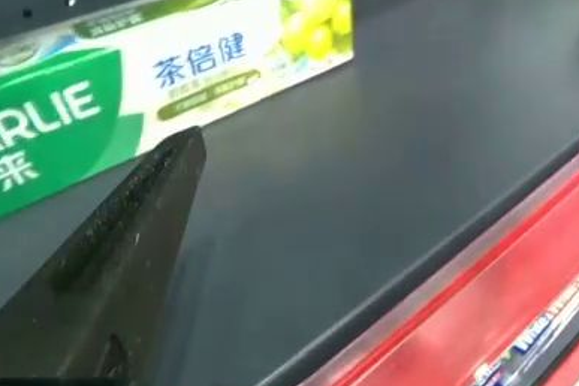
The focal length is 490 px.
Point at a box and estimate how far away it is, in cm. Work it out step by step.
Location: (8, 121)
Endpoints: (70, 23), (130, 157)
Span in the image = sqrt((130 - 70)^2 + (157 - 23)^2) = 147 px
Physical span ≈ 6.0 cm
Distance from the camera = focal length * physical span / span in the image = 490 * 6.0 / 147 = 20.0 cm
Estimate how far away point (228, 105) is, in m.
0.243
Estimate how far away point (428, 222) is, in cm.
19.0
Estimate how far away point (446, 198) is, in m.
0.199
